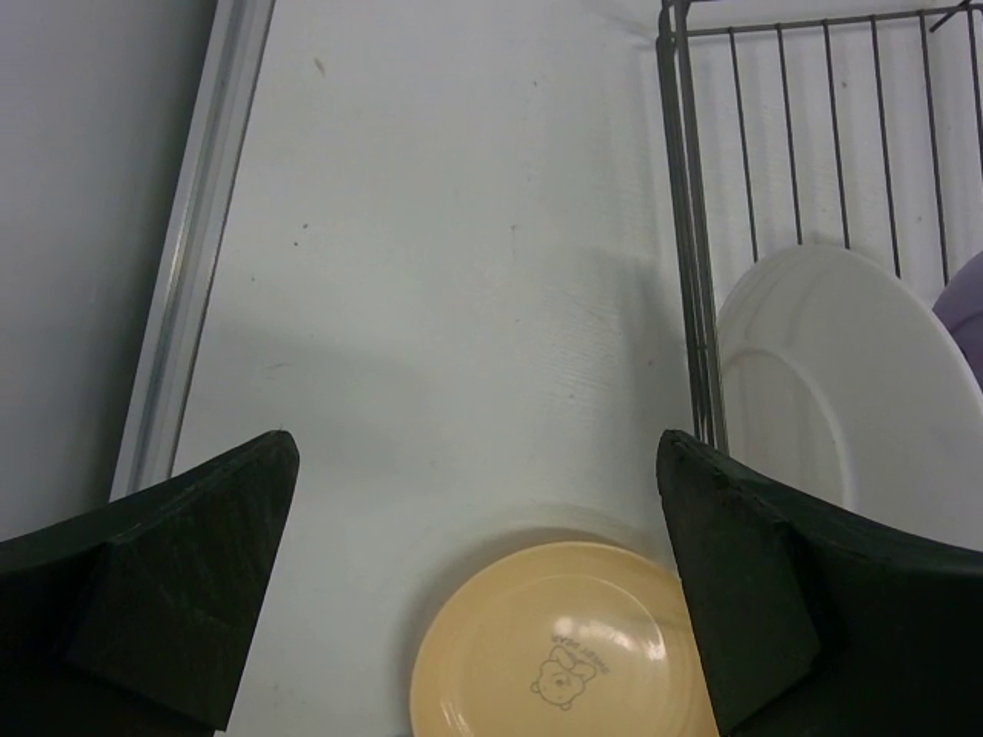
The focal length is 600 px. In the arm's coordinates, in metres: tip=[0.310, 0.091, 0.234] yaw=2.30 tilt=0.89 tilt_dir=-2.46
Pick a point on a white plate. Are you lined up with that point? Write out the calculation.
White plate: at (830, 386)
Where the gripper would land if lowered vertically: (470, 404)
Gap right in the picture ~ 0.149 m
Gap up in the picture ~ 0.012 m
Picture right, in the arm's axes = (cos(yaw), sin(yaw)) = (cos(2.30), sin(2.30)) = (-0.666, 0.746)
Picture up, in the arm's axes = (-sin(yaw), cos(yaw)) = (-0.746, -0.666)
Move = gap right * picture right + gap up * picture up = 0.149 * (-0.666, 0.746) + 0.012 * (-0.746, -0.666) = (-0.108, 0.103) m
Target = tip + move = (0.310, 0.091) + (-0.108, 0.103) = (0.202, 0.194) m
Distance to move = sqrt((-0.108)**2 + 0.103**2) = 0.149 m
Lined up (within 0.02 m)? 0.149 >= 0.02, so no
